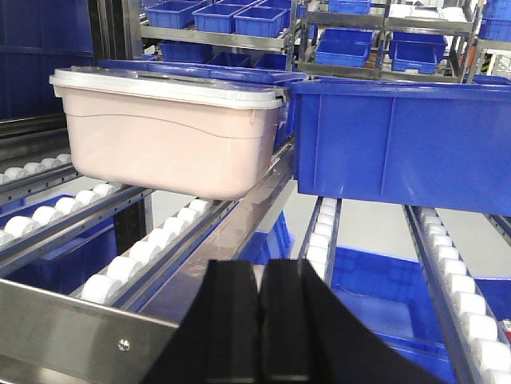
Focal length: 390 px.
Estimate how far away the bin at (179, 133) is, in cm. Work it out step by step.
Actual size ≈ 29.1 cm
Edge pixels: (65, 116), (273, 147)
Size in the image = √((273 − 65)² + (147 − 116)²) = 210 px
Distance from the camera = focal length × actual size ÷ size in the image = 390 × 29.1 ÷ 210 = 54.0 cm
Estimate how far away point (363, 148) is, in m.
0.57
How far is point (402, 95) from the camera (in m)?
0.53
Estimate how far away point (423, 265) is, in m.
0.49
